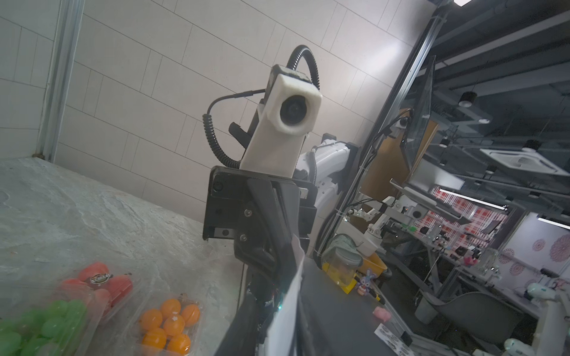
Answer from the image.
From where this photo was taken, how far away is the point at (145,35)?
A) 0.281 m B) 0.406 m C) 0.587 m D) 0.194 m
C)
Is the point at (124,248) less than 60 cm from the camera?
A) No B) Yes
B)
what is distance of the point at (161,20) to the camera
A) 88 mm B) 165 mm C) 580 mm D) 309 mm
C)
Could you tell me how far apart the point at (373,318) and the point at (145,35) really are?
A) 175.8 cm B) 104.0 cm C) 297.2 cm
B)
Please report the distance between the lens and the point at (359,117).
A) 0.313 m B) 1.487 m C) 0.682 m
C)
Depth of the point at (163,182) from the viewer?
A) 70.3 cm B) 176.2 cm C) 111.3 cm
A)
